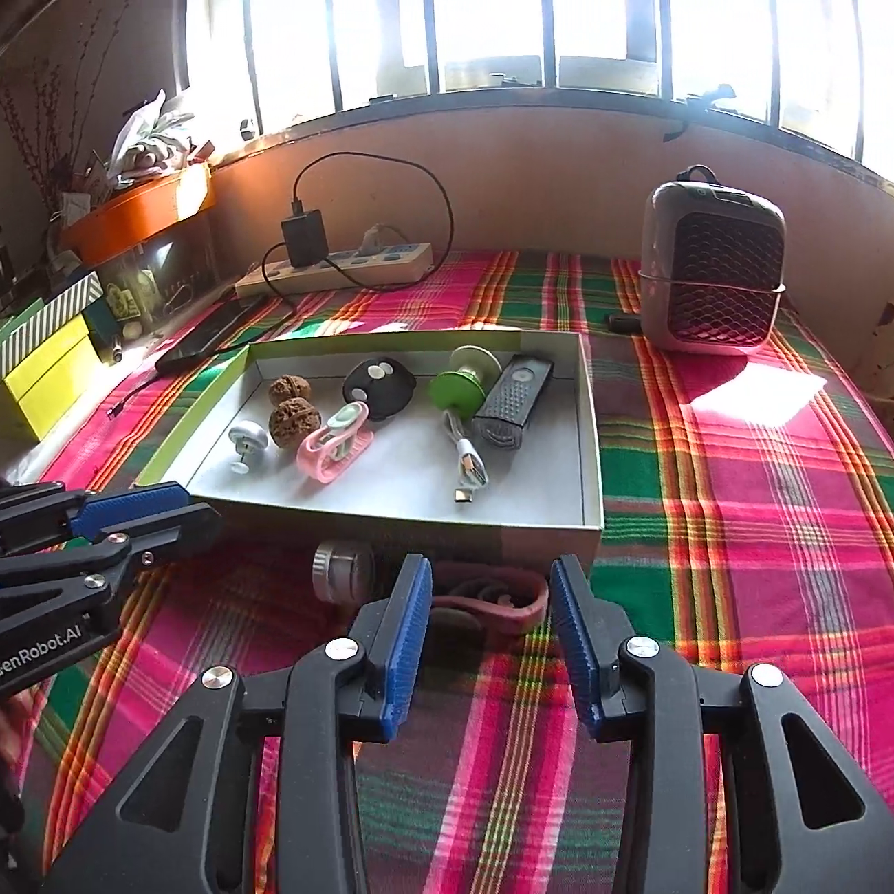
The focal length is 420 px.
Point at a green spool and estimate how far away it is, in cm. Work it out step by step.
Pixel: (461, 389)
Opposite edges: (445, 410), (485, 350)
Apparent size = sqrt((485 - 445)^2 + (410 - 350)^2) = 72 px
True size: about 4.2 cm
Depth = focal length * true size / apparent size = 420 * 4.2 / 72 = 24.5 cm
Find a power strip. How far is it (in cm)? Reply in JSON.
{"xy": [395, 265], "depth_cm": 41.1}
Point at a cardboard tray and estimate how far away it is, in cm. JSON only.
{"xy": [541, 507], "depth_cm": 19.9}
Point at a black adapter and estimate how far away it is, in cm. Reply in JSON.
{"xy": [304, 231], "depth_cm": 41.3}
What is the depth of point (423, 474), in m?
0.218
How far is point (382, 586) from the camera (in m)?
0.173
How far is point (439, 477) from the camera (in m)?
0.217
